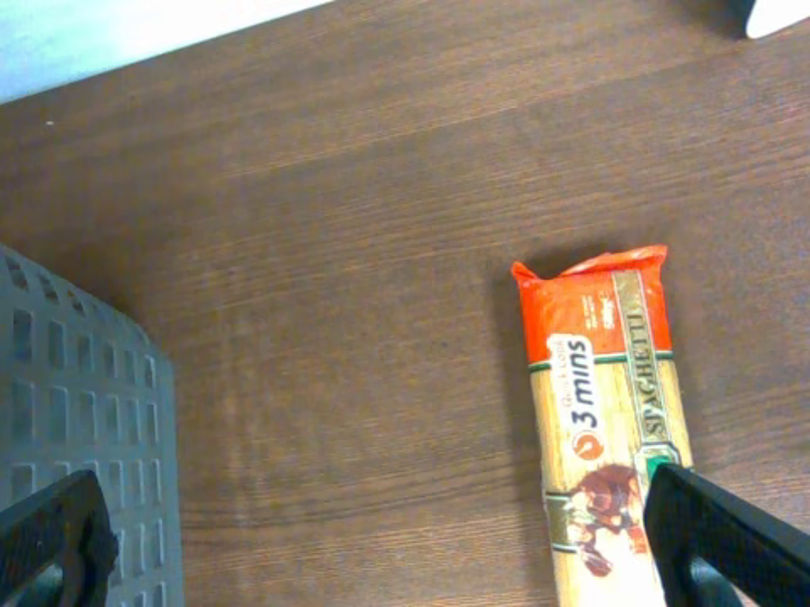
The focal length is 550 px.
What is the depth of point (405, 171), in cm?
41.8
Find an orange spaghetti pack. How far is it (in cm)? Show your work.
Position in the image: (598, 331)
Endpoints: (540, 440), (684, 422)
Apparent size = √((684 - 540)² + (440 - 422)²) = 145 px
True size ≈ 8.1 cm
Depth = focal length · true size / apparent size = 550 · 8.1 / 145 = 30.7 cm
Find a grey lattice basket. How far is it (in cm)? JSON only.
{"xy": [4, 380], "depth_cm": 23.0}
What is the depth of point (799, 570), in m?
0.064
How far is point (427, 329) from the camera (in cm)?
38.4
